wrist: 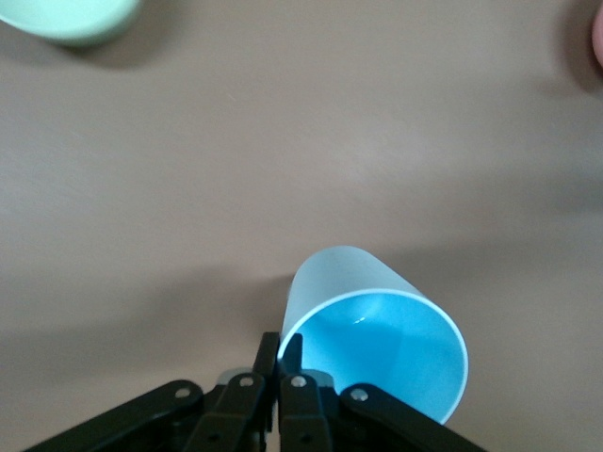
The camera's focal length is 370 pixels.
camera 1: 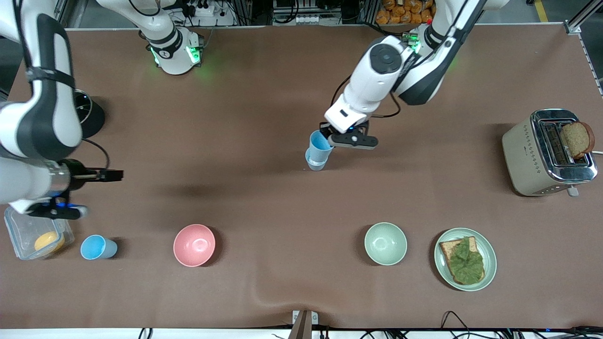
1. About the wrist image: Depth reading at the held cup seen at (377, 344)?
That's 20.2 cm.
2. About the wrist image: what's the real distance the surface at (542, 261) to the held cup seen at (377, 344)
About 34.6 cm apart.
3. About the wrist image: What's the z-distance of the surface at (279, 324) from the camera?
About 37.5 cm from the camera.
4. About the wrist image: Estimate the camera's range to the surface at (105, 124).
The depth is 33.2 cm.
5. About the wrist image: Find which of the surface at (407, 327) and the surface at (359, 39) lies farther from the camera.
That would be the surface at (359, 39).
